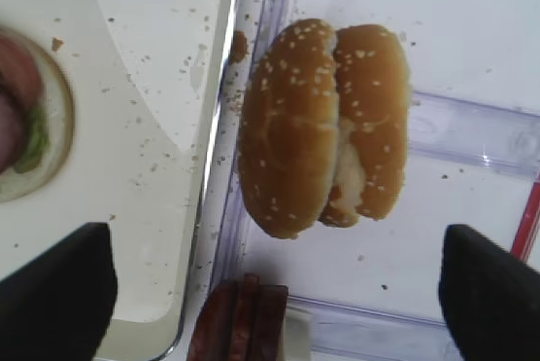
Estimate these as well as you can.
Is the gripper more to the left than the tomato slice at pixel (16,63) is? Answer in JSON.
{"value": false}
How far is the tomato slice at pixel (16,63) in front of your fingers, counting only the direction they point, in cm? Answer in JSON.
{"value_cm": 12.1}
